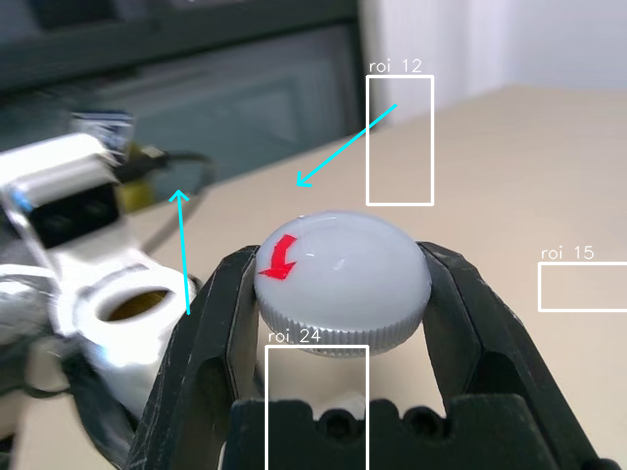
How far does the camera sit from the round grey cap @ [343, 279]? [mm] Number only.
109

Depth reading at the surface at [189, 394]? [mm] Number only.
71

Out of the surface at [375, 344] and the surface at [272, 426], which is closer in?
surface at [272, 426]

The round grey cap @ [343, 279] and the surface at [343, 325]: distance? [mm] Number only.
15

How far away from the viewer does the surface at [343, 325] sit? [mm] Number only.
99

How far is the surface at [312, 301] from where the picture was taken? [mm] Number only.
104

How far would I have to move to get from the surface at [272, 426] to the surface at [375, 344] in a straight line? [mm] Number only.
47

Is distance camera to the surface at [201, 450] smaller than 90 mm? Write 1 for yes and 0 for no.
1

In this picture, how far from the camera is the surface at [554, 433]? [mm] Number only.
63

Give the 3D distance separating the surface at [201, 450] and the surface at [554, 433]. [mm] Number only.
61

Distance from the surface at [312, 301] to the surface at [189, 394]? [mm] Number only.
42

